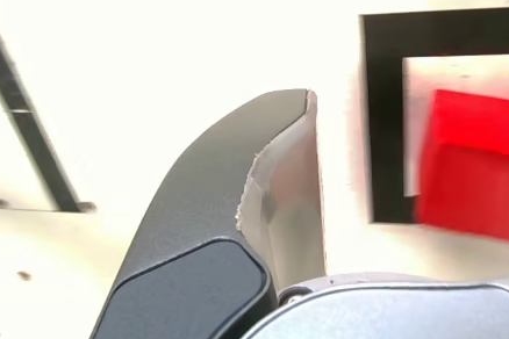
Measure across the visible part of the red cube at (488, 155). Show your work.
Actual span ≈ 5.6 cm
Endpoints: (475, 234), (498, 96)
Span in pixels = √((498 − 475)² + (234 − 96)²) = 140 px
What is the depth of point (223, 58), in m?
0.199
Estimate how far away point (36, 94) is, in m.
0.229
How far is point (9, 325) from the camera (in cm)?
35.6
